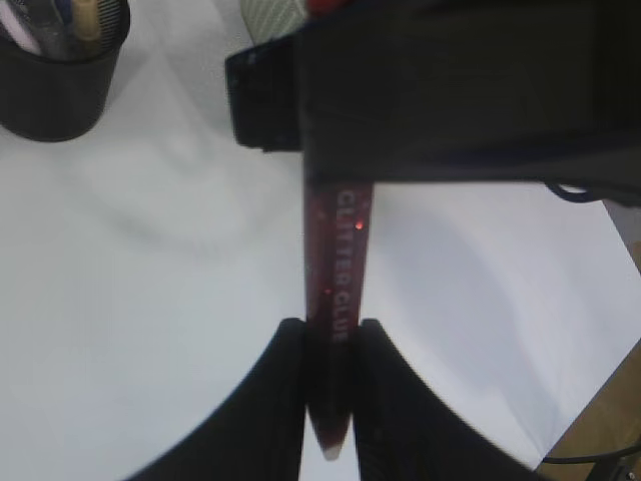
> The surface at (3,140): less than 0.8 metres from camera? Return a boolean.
true
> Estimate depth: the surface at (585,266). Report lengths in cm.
roughly 64.3 centimetres
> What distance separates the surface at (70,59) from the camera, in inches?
roughly 10.8 inches
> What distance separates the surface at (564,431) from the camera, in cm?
roughly 53.3 centimetres
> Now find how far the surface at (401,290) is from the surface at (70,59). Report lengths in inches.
roughly 13.1 inches
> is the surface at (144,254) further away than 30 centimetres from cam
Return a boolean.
true
